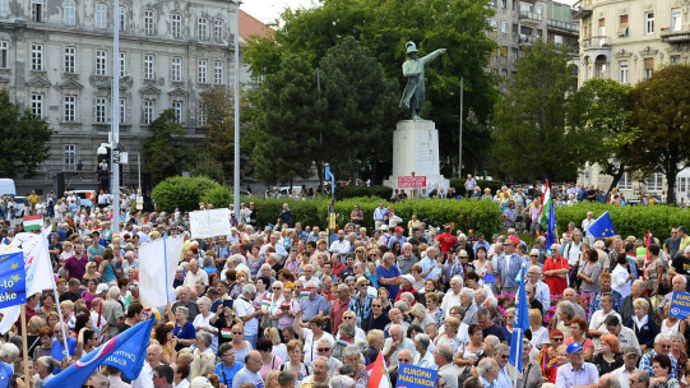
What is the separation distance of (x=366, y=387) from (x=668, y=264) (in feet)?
26.9

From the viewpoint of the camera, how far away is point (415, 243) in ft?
74.0

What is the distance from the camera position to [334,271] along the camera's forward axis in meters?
18.2

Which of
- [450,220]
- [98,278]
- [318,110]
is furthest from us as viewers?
[318,110]

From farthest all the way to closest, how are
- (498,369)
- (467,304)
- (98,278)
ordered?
1. (98,278)
2. (467,304)
3. (498,369)

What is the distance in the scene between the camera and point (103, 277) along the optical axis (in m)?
19.1

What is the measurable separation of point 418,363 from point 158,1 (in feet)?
233

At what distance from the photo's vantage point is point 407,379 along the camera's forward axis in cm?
1020

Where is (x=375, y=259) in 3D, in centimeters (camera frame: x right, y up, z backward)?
(53, -114, -2022)

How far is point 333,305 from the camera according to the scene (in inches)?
619

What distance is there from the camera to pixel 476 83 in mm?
66676

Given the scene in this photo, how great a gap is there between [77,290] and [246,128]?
51.4 metres

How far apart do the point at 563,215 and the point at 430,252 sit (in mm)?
12861

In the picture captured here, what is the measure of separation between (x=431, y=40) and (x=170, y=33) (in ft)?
79.5

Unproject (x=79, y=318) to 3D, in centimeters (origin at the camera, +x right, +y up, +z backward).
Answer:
(-343, -160, -1486)

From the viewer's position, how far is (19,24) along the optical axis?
7238cm

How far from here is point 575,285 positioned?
20.0 m

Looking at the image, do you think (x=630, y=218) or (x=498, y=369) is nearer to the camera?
(x=498, y=369)

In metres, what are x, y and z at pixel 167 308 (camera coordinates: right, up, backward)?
(-2.27, -1.46, -14.73)

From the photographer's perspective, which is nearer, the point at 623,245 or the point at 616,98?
the point at 623,245

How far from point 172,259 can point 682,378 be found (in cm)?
670

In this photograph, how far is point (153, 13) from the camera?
79419 millimetres

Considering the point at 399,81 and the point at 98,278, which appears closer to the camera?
the point at 98,278
